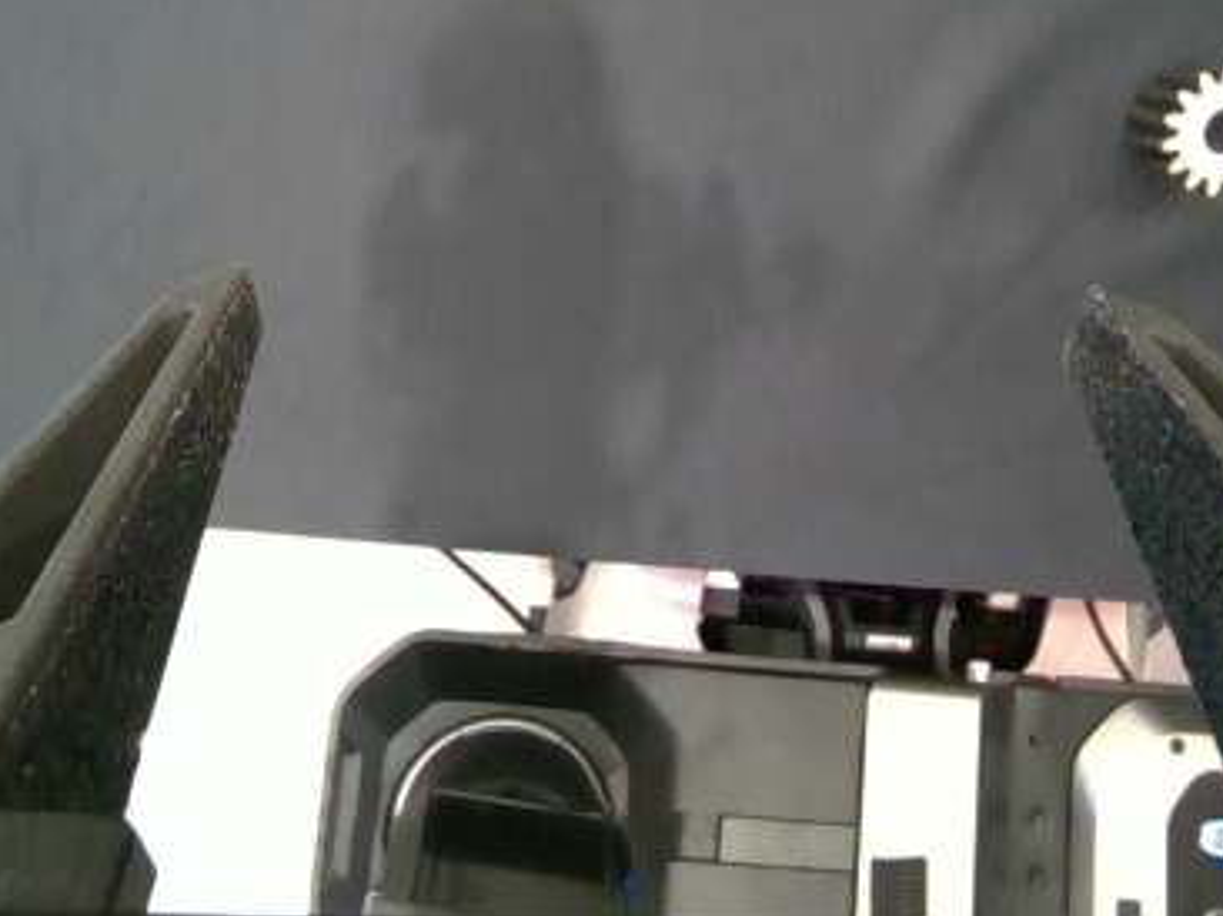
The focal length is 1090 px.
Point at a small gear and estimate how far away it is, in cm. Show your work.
Position in the image: (1211, 115)
Edge pixels: (1202, 71), (1217, 191)
Size in pixels = √((1217 - 1202)² + (191 - 71)²) = 121 px
True size ≈ 3.9 cm
Distance = focal length × true size / size in pixels = 1090 × 3.9 / 121 = 35.1 cm
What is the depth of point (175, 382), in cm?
10.1
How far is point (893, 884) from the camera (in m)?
0.466
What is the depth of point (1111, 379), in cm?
11.6
